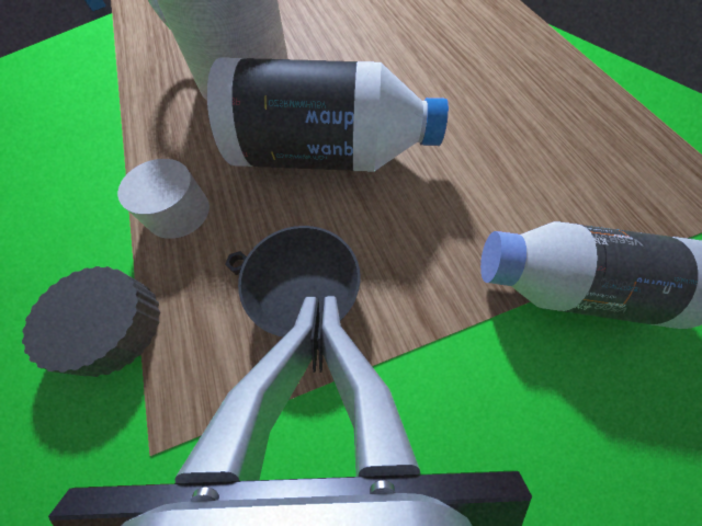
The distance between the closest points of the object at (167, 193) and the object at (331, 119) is 23 mm.
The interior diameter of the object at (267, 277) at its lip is 66 mm.
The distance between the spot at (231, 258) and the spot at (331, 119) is 107 mm.
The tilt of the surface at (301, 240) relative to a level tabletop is 70°.
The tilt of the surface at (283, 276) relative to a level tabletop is 0°.
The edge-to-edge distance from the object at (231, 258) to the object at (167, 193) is 37 mm.
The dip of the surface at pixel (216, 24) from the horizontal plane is 90°.
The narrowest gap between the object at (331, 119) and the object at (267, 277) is 48 mm.
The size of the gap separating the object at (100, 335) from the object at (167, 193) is 34 mm.
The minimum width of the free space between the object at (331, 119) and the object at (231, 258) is 63 mm.
